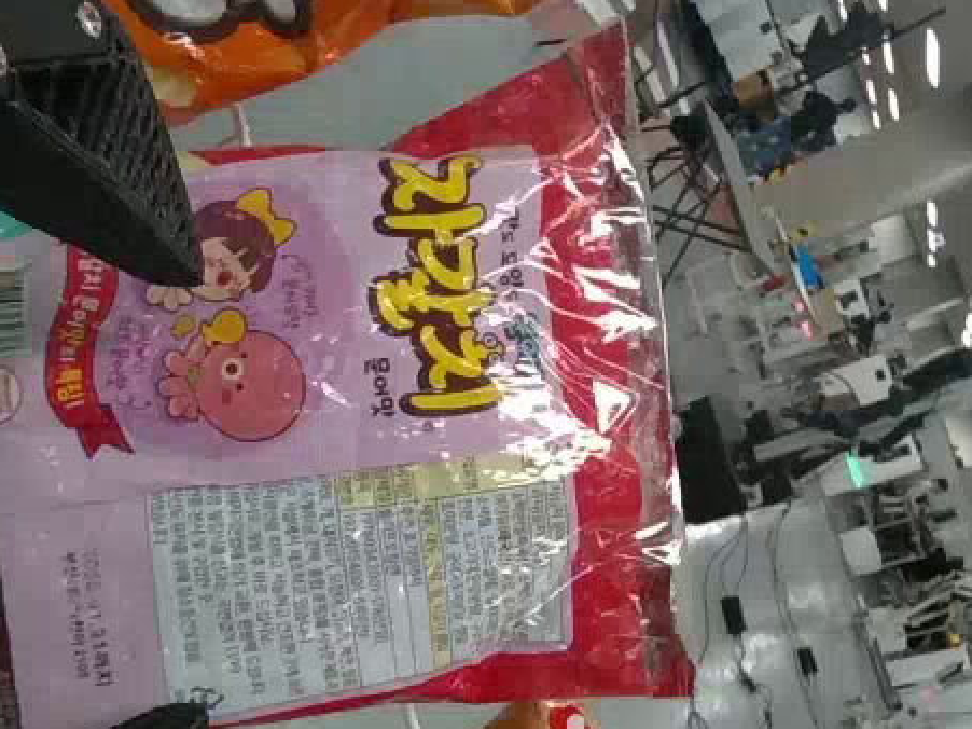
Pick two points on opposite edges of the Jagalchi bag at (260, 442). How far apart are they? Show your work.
True size ≈ 14.9 cm
Edges: (231, 152), (289, 718)
Size in pixels = sqrt((289 - 231)^2 + (718 - 152)^2) = 569 px
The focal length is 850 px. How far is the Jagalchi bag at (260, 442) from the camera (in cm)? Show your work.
Depth = focal length * true size / size in pixels = 850 * 14.9 / 569 = 22.3 cm
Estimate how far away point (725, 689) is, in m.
4.05
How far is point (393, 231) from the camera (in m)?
0.21
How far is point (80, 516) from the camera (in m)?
0.20
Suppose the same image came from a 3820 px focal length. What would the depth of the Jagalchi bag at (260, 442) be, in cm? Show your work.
Depth = focal length * true size / size in pixels = 3820 * 14.9 / 569 = 100.0 cm
